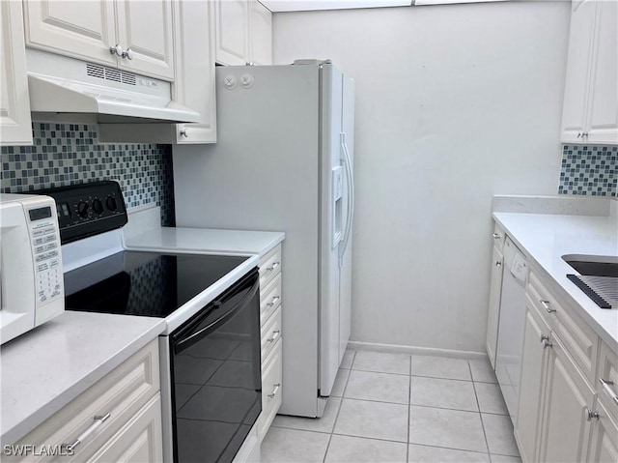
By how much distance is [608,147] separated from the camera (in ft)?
9.62

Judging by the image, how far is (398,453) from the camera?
7.50ft

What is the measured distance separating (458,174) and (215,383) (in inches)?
80.3

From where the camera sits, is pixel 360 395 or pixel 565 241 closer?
pixel 565 241

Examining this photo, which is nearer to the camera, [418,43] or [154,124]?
[154,124]

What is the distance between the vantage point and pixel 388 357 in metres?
3.29

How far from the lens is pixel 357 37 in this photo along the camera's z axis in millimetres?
3057

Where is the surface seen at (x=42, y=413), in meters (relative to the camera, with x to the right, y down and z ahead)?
(-0.45, 0.31, 0.87)

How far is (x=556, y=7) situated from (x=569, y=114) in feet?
1.99

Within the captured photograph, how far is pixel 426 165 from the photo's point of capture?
3.10 m

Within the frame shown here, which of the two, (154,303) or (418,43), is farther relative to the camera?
(418,43)

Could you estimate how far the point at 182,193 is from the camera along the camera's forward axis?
247 centimetres

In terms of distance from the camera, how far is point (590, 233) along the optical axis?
2461 mm

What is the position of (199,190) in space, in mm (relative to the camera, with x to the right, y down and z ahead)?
(-524, -194, 2453)

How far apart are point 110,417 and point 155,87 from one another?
1188mm

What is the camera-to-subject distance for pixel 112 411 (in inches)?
43.5

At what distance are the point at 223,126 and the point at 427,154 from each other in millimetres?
1318

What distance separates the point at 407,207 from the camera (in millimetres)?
3166

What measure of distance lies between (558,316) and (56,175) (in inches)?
69.4

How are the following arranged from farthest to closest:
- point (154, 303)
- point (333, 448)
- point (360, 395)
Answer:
1. point (360, 395)
2. point (333, 448)
3. point (154, 303)

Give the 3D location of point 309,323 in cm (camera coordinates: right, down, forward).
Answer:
(0, 44, 247)

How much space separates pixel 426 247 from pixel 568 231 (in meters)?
0.88

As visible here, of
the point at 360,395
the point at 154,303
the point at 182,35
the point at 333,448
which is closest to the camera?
the point at 154,303
